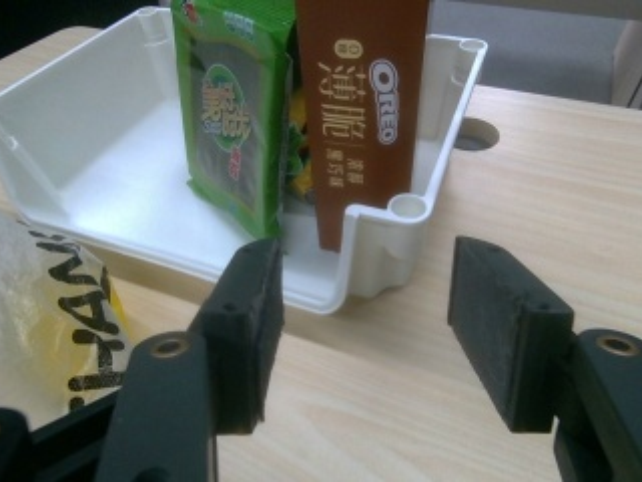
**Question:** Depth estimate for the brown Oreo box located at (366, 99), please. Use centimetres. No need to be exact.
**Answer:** 19

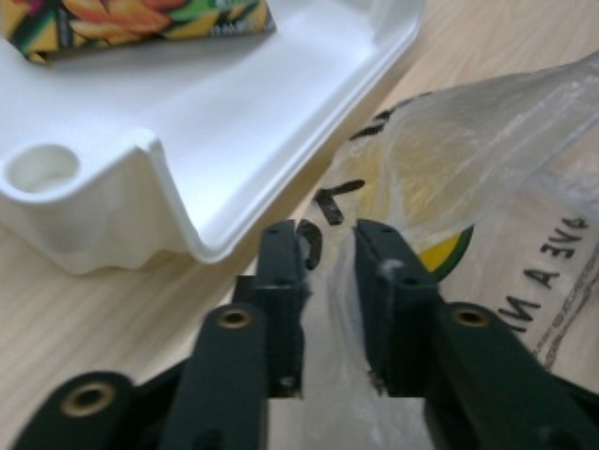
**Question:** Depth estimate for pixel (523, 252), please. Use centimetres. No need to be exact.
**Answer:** 21

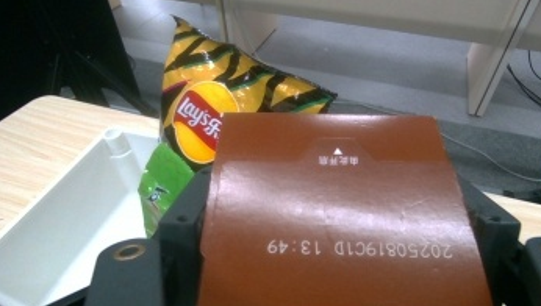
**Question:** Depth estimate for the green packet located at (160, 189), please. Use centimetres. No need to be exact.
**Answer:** 23

